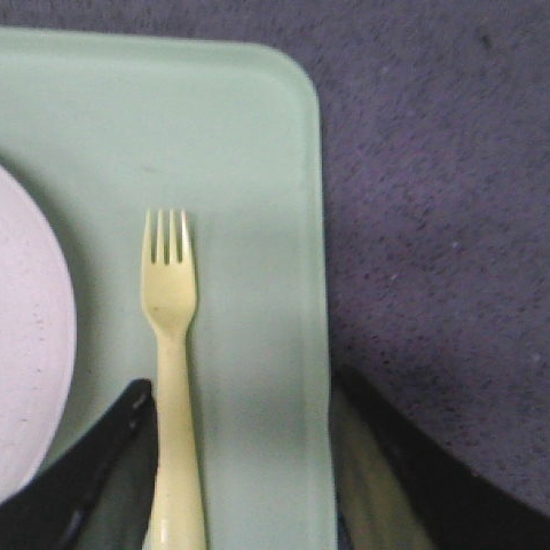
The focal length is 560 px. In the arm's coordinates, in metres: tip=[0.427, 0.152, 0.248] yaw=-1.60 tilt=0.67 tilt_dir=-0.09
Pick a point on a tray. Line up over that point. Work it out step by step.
Tray: at (112, 126)
Spot straight below the gripper: (237, 430)
Offset right in the picture ≈ -0.059 m
Offset up in the picture ≈ 0.144 m
Picture right, in the arm's axes = (cos(yaw), sin(yaw)) = (cos(-1.60), sin(-1.60)) = (-0.029, -1.000)
Picture up, in the arm's axes = (-sin(yaw), cos(yaw)) = (1.000, -0.029)
Move = offset right * picture right + offset up * picture up = -0.059 * (-0.029, -1.000) + 0.144 * (1.000, -0.029) = (0.146, 0.055) m
Goal = tip + move = (0.427, 0.152) + (0.146, 0.055) = (0.573, 0.207) m
Length of the move = sqrt(0.146^2 + 0.055^2) = 0.156 m
Already lined up (within 0.02 m)? 0.156 >= 0.02, so no
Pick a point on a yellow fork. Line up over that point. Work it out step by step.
Yellow fork: at (169, 274)
Spot straight below the gripper: (237, 430)
Offset right in the picture ≈ -0.030 m
Offset up in the picture ≈ 0.068 m
Picture right, in the arm's axes = (cos(yaw), sin(yaw)) = (cos(-1.60), sin(-1.60)) = (-0.029, -1.000)
Picture up, in the arm's axes = (-sin(yaw), cos(yaw)) = (1.000, -0.029)
Move = offset right * picture right + offset up * picture up = -0.030 * (-0.029, -1.000) + 0.068 * (1.000, -0.029) = (0.069, 0.028) m
Goal = tip + move = (0.427, 0.152) + (0.069, 0.028) = (0.496, 0.180) m
Length of the move = sqrt(0.069^2 + 0.028^2) = 0.074 m
Already lined up (within 0.02 m)? 0.074 >= 0.02, so no
